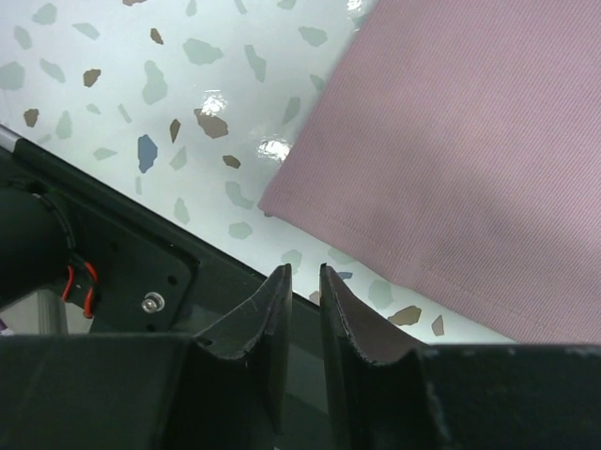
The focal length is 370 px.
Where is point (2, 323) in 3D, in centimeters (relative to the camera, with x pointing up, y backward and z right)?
(-6.8, -26.6, -22.3)

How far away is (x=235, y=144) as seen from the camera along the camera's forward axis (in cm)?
20.0

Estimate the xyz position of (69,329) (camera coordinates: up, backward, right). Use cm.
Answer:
(-7.0, -25.9, -16.9)

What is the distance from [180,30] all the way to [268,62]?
0.157ft

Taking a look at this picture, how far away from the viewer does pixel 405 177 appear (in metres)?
0.191

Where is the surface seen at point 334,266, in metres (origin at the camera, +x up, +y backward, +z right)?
(-0.021, -0.213, 0.015)

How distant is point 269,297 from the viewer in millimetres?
105

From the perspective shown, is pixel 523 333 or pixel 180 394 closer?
pixel 180 394

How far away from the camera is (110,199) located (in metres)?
0.220

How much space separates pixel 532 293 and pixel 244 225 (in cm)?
16.4

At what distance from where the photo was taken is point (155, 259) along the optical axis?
0.720 feet

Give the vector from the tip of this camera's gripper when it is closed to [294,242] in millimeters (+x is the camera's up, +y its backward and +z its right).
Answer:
(11, -63, -6)

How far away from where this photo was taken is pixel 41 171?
0.222 meters

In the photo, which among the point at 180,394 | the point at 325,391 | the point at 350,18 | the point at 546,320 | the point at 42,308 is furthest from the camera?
the point at 42,308

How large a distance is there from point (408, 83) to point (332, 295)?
12.0 cm

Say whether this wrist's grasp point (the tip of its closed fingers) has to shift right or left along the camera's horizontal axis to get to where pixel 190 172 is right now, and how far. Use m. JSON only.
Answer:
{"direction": "left", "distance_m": 0.065}

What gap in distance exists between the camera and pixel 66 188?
22.0 centimetres

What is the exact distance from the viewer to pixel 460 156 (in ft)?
0.599

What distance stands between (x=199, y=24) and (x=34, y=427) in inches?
7.78

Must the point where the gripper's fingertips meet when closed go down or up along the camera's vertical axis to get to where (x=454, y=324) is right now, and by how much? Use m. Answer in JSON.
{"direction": "down", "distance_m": 0.036}

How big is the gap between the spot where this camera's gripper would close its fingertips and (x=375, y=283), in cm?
7.5

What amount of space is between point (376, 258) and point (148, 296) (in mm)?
141

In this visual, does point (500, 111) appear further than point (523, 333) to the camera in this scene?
No

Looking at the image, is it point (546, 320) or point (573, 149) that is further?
point (546, 320)

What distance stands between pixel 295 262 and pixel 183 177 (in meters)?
0.080

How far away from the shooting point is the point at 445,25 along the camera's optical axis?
6.54 inches

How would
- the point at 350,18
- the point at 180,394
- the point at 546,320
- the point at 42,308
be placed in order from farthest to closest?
the point at 42,308 > the point at 546,320 > the point at 350,18 > the point at 180,394
